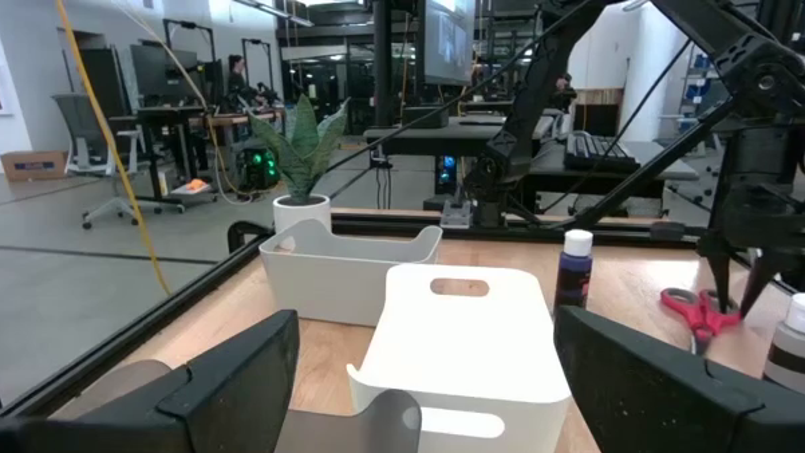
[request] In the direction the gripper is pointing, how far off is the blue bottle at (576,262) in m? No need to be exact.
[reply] 0.31m
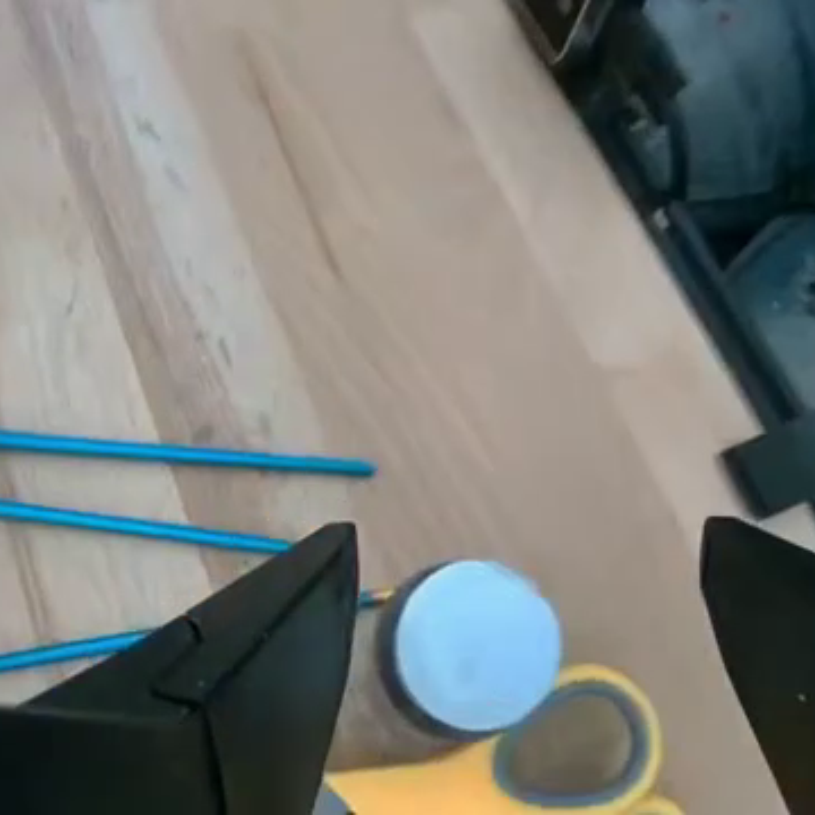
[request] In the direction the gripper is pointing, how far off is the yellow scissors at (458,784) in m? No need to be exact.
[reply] 0.05m
